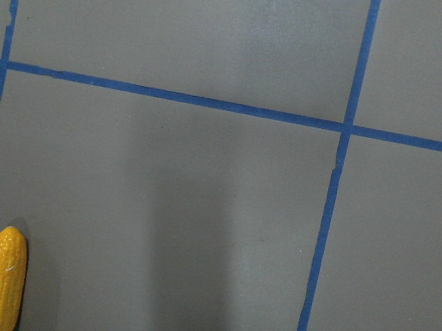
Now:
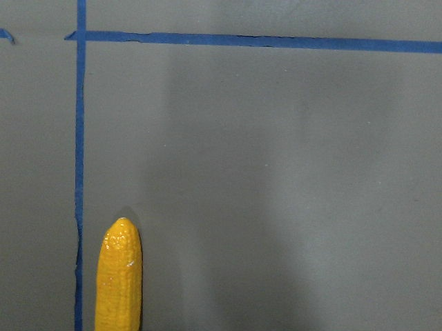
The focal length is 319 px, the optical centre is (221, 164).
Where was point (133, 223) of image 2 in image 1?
[22, 233]
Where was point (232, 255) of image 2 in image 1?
[106, 272]
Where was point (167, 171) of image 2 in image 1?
[60, 190]
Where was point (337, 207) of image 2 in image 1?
[199, 240]
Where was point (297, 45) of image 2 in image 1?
[180, 100]
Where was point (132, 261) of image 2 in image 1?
[11, 267]
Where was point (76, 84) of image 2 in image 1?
out of view
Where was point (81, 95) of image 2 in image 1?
out of view
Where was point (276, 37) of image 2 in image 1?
[164, 91]
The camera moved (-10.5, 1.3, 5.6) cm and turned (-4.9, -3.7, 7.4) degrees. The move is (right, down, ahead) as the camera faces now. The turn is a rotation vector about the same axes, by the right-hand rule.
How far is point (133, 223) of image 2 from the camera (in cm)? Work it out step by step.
Same point in image 1: (22, 233)
Lens distortion: small
Without the rotation = (22, 233) rotated by (4.9, 3.7, -7.4) degrees = (61, 225)
Shift in x = 61 − 133 = -72 px
Pixels from centre = 61 − 221 = -160 px
Depth = (focal length × move right − pixels from centre × move ahead) / shift = (319 × (-10.5) − (-160) × 5.6) / (-72) = (-3349.5 − (-896)) / (-72) = -2453.5 / (-72) = 34.1 cm
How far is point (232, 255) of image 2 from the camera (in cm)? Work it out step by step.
Same point in image 1: (106, 272)
Lens distortion: small
Without the rotation = (106, 272) rotated by (4.9, 3.7, -7.4) degrees = (144, 253)
Shift in x = 144 − 232 = -88 px
Pixels from centre = 144 − 221 = -77 px
Depth = (focal length × move right − pixels from centre × move ahead) / shift = (319 × (-10.5) − (-77) × 5.6) / (-88) = (-3349.5 − (-431.2)) / (-88) = -2918.3 / (-88) = 33.2 cm
